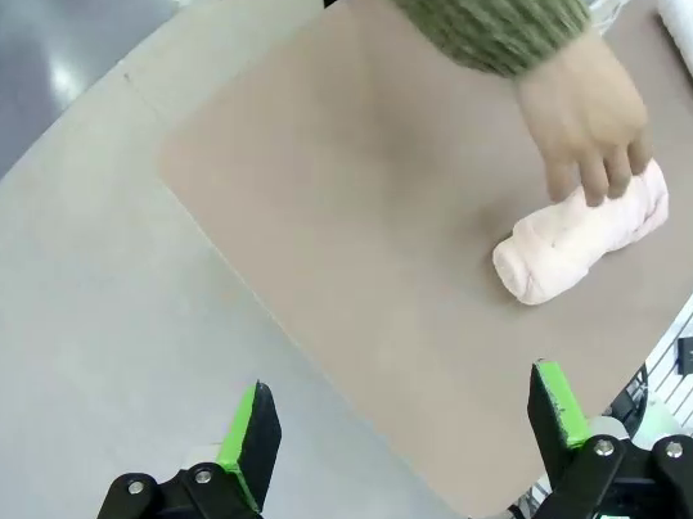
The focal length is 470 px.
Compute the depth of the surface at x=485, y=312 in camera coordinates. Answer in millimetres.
482 mm or so.
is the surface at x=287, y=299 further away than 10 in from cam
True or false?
true
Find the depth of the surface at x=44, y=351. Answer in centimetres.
It's roughly 138.5 cm from the lens.
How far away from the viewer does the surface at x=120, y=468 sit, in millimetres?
Depth: 1305 mm.
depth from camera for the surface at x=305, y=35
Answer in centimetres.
Approximately 55.0 cm.
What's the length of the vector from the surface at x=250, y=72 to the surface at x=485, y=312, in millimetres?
approx 403 mm
